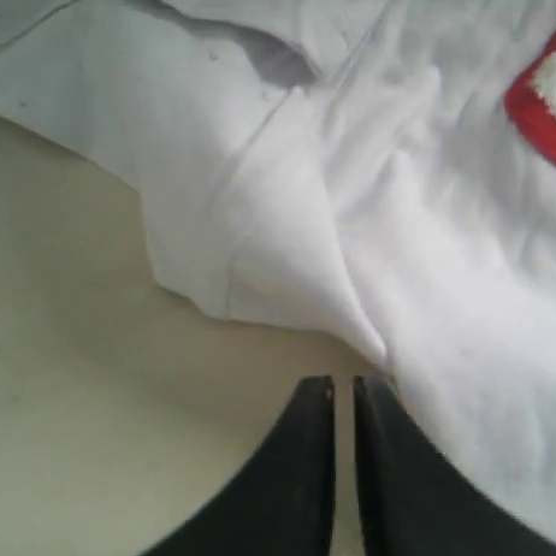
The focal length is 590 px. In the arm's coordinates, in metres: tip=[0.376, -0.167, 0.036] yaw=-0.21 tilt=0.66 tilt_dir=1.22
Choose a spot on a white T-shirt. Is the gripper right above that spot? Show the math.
White T-shirt: at (481, 203)
Spot straight below the gripper: (320, 427)
Offset right in the picture ≈ 0.055 m
Offset up in the picture ≈ 0.075 m
Picture right, in the arm's axes = (cos(yaw), sin(yaw)) = (cos(-0.21), sin(-0.21)) = (0.978, -0.208)
Picture up, in the arm's axes = (-sin(yaw), cos(yaw)) = (0.208, 0.978)
Move = offset right × picture right + offset up × picture up = 0.055 × (0.978, -0.208) + 0.075 × (0.208, 0.978) = (0.069, 0.062) m
Target = tip + move = (0.376, -0.167) + (0.069, 0.062) = (0.445, -0.105) m
Distance to move = √(0.069² + 0.062²) = 0.093 m
Lined up (within 0.02 m)? 0.093 ≥ 0.02, so no
